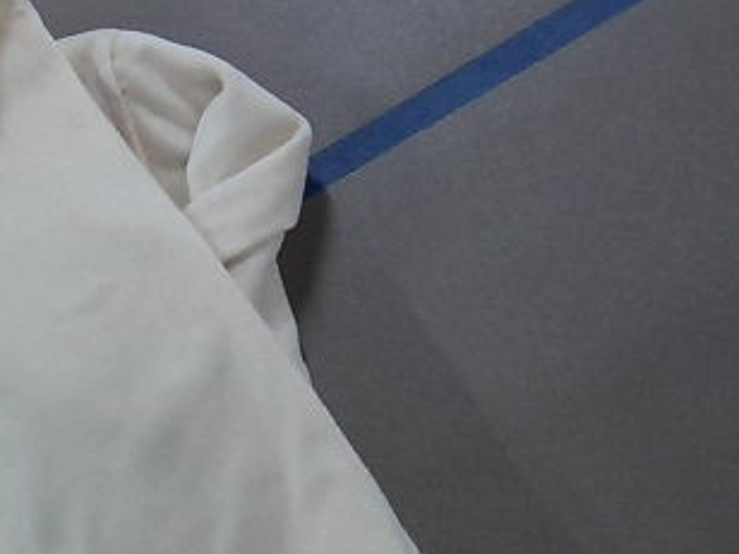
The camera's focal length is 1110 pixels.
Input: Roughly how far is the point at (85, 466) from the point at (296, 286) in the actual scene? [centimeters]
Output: around 6.9 cm
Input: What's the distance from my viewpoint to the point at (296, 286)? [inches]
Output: around 11.0 in
